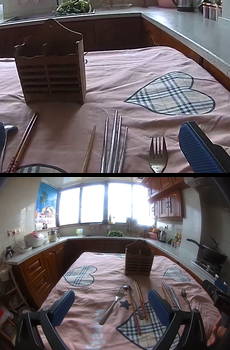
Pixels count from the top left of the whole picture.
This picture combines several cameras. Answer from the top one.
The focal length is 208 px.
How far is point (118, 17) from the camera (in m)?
1.494
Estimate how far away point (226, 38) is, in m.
0.677
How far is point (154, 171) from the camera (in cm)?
25.6
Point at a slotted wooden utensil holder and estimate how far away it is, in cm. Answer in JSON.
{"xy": [51, 66], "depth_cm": 43.5}
